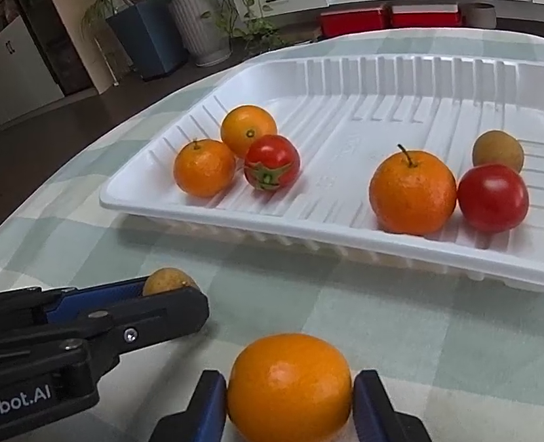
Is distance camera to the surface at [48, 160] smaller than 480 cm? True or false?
True
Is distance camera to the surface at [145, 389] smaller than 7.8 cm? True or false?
False
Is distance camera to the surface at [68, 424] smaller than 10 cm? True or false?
False
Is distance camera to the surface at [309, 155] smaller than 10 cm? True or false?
False
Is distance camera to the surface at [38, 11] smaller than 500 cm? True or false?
True
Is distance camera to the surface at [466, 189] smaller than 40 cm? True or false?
True
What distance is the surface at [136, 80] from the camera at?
~264.1 cm
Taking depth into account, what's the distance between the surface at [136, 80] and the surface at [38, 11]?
~114.6 cm
